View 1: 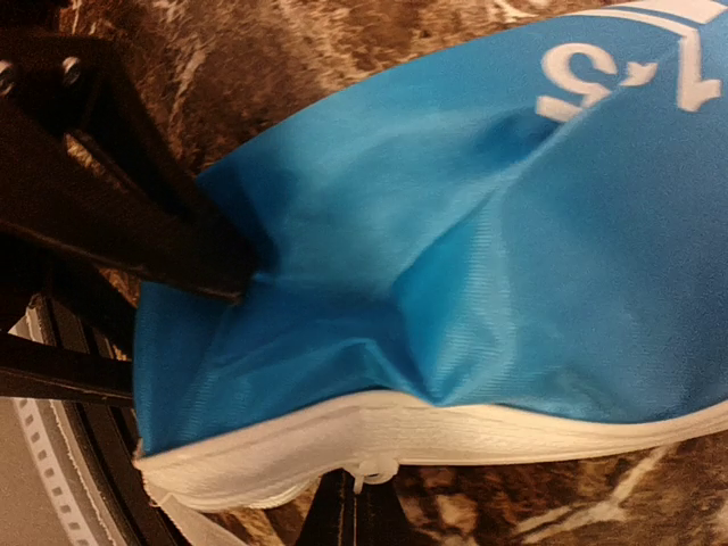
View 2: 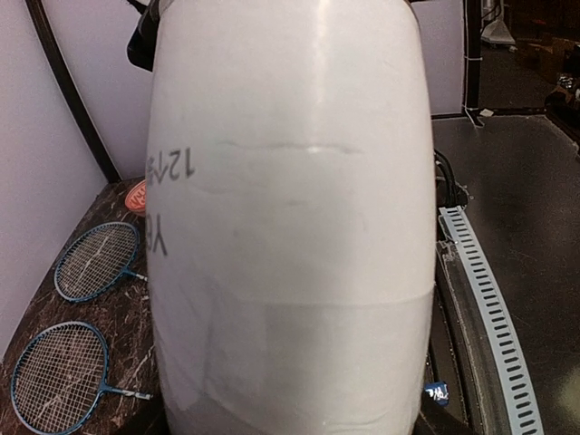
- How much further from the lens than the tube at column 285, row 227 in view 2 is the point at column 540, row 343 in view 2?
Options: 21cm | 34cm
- 21cm
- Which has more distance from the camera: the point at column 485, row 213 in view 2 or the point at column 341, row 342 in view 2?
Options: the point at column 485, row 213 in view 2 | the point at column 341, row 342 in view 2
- the point at column 485, row 213 in view 2
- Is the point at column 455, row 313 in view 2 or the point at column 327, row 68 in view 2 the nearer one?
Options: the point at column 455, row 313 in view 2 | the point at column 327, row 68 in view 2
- the point at column 327, row 68 in view 2
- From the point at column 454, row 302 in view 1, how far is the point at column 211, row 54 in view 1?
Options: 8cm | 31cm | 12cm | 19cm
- 12cm
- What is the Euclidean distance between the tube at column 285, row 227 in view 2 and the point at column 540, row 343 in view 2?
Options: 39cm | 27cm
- 39cm
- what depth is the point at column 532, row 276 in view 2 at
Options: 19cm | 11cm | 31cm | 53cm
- 31cm
